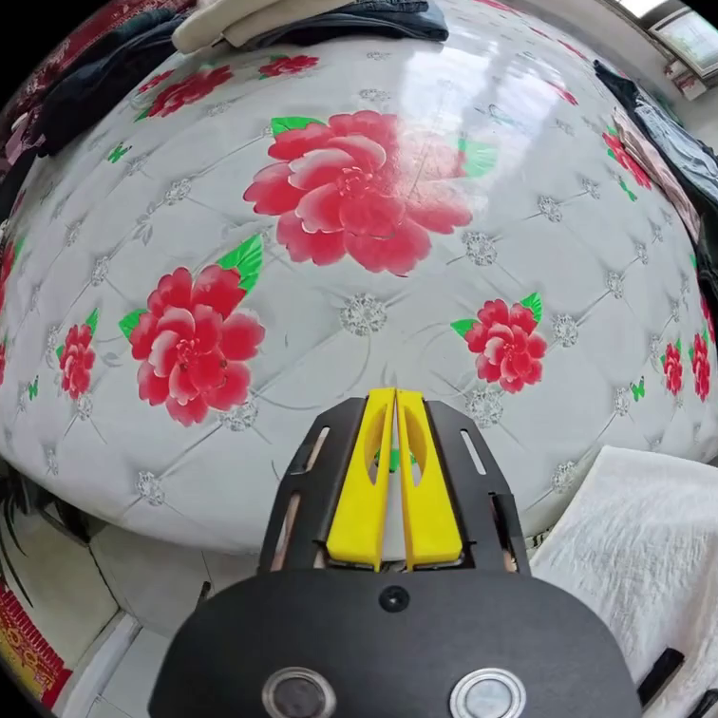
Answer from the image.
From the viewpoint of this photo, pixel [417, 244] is 20.6 centimetres away.
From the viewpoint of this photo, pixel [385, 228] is 20.6 centimetres away.
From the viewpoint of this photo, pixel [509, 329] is 20.1 centimetres away.
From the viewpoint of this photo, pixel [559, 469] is 19.1 centimetres away.
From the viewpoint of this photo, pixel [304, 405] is 19.2 centimetres away.
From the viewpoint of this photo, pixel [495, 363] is 19.8 centimetres away.
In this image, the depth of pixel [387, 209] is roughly 20.8 centimetres.
